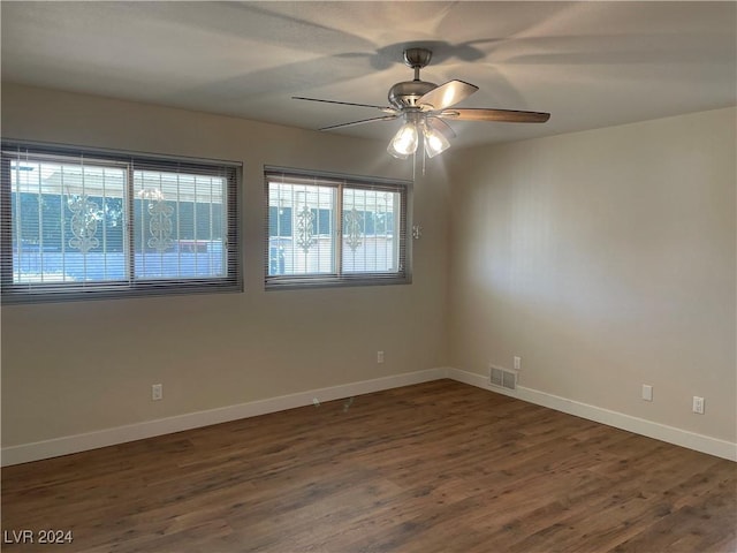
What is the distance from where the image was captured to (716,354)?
11.4ft

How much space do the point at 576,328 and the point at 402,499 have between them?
7.41ft

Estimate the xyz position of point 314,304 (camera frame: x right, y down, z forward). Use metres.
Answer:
(-0.46, 0.24, 4.44)

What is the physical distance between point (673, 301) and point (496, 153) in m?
2.02

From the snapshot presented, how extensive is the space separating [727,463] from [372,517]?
2.42 meters

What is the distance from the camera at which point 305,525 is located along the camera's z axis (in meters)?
2.55

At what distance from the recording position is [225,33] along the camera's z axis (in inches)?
90.6

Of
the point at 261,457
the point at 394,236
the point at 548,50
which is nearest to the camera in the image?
the point at 548,50

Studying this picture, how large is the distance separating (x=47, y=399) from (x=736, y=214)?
4618 millimetres

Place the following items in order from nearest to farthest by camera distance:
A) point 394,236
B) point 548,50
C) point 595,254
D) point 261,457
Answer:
point 548,50 < point 261,457 < point 595,254 < point 394,236

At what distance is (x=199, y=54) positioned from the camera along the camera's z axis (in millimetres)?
2559

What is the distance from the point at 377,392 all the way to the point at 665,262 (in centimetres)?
263

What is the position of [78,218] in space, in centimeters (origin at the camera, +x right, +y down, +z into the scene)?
(-190, -38, 337)

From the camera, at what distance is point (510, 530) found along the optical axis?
2.53 metres

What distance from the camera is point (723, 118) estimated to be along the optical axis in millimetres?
3393

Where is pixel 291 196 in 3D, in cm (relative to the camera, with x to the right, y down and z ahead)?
(-64, -67, 432)

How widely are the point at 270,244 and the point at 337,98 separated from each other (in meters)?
1.42

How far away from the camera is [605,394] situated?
4086 mm

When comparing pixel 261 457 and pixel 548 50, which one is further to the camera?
pixel 261 457

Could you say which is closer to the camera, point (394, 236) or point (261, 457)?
point (261, 457)

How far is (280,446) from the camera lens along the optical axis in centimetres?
354

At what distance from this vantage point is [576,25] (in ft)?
7.06

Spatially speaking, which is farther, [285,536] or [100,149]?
[100,149]
